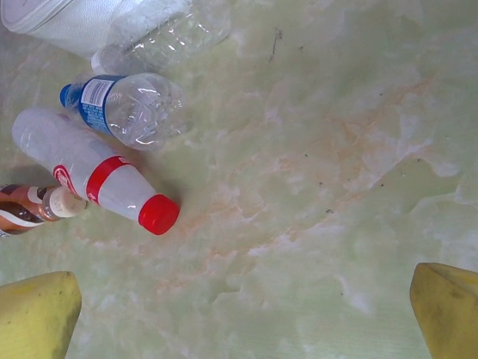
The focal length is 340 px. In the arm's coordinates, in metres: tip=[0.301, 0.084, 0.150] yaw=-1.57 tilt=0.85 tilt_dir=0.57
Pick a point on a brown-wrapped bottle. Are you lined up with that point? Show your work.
Brown-wrapped bottle: at (3, 210)
Going straight down, the gripper lands at: (360, 256)
Offset right in the image ≈ -0.337 m
Offset up in the image ≈ 0.045 m
Image right, in the arm's axes = (cos(yaw), sin(yaw)) = (cos(-1.57), sin(-1.57)) = (0.001, -1.000)
Image up, in the arm's axes = (-sin(yaw), cos(yaw)) = (1.000, 0.001)
Move = offset right · image right + offset up · image up = -0.337 · (0.001, -1.000) + 0.045 · (1.000, 0.001) = (0.045, 0.337) m
Goal = tip + move = (0.301, 0.084) + (0.045, 0.337) = (0.346, 0.421) m
Distance to move = √(0.045² + 0.337²) = 0.340 m
Lined up (within 0.02 m)? 0.340 ≥ 0.02, so no
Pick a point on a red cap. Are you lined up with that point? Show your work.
Red cap: at (160, 212)
Going straight down, the gripper lands at: (360, 256)
Offset right in the image ≈ -0.145 m
Offset up in the image ≈ 0.034 m
Image right, in the arm's axes = (cos(yaw), sin(yaw)) = (cos(-1.57), sin(-1.57)) = (0.001, -1.000)
Image up, in the arm's axes = (-sin(yaw), cos(yaw)) = (1.000, 0.001)
Move = offset right · image right + offset up · image up = -0.145 · (0.001, -1.000) + 0.034 · (1.000, 0.001) = (0.034, 0.145) m
Goal = tip + move = (0.301, 0.084) + (0.034, 0.145) = (0.335, 0.229) m
Distance to move = √(0.034² + 0.145²) = 0.149 m
Lined up (within 0.02 m)? 0.149 ≥ 0.02, so no
